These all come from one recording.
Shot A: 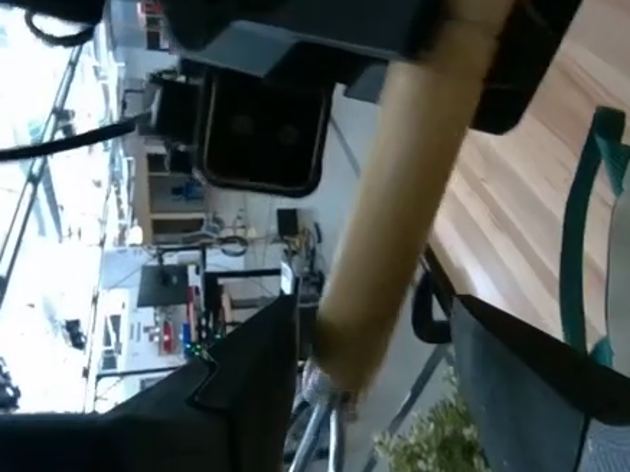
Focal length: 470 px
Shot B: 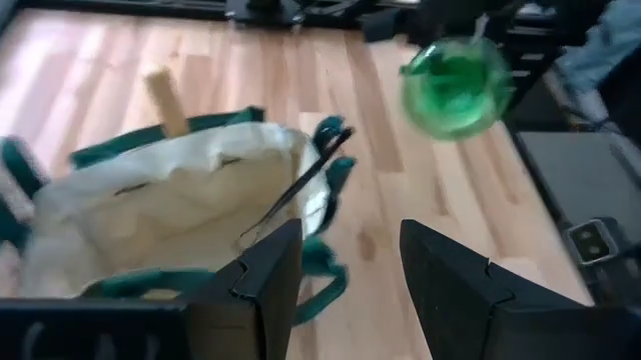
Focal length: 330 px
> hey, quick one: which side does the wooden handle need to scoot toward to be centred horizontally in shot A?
left
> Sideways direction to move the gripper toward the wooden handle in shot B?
left
